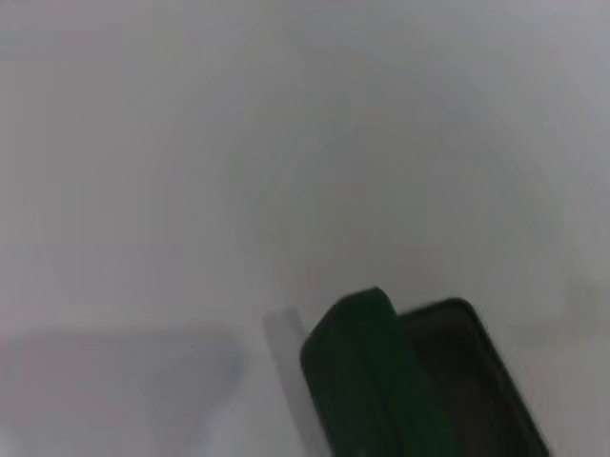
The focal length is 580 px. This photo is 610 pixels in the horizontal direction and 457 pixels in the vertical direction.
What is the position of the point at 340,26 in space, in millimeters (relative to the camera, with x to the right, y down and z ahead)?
(31, -152, 433)

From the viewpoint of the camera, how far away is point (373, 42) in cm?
43.2

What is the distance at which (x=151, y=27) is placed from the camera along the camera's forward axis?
41.9 cm

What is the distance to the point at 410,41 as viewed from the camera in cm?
43.5

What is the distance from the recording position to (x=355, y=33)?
433 millimetres

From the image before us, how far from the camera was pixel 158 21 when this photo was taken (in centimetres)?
42.1

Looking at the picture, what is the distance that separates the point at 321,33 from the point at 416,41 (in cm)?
7.2

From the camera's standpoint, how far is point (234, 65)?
0.414 metres

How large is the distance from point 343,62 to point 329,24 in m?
0.034

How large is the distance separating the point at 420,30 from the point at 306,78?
0.323ft

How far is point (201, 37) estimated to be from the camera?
42.0 centimetres

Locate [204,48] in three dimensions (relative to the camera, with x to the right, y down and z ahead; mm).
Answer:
(-67, -131, 417)

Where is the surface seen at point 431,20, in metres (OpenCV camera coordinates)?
(0.100, -0.160, 0.443)

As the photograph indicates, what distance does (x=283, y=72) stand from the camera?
1.364 feet

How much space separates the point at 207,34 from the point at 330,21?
3.59 inches

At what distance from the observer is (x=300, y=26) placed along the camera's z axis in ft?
1.410
